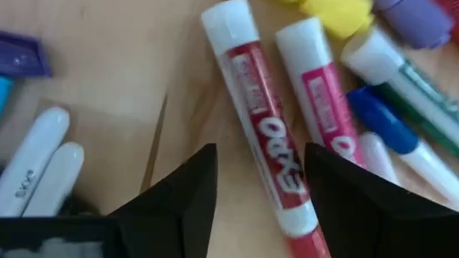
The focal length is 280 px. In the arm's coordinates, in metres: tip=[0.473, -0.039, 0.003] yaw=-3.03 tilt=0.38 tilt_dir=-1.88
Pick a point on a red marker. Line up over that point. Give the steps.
Red marker: pixel (259, 117)
Going straight down, the gripper lands at: (266, 159)
Error right in the picture ~ -0.004 m
Error up in the picture ~ 0.017 m
Picture right, in the arm's axes = (cos(yaw), sin(yaw)) = (cos(-3.03), sin(-3.03)) = (-0.994, -0.111)
Picture up, in the arm's axes = (-sin(yaw), cos(yaw)) = (0.111, -0.994)
Move = error right * picture right + error up * picture up = -0.004 * (-0.994, -0.111) + 0.017 * (0.111, -0.994) = (0.006, -0.016) m
Goal = tip + move = (0.473, -0.039) + (0.006, -0.016) = (0.479, -0.055) m
Length of the move = sqrt(0.006**2 + (-0.016)**2) = 0.017 m
Lined up before the move (within 0.02 m)? 0.017 < 0.02, so yes
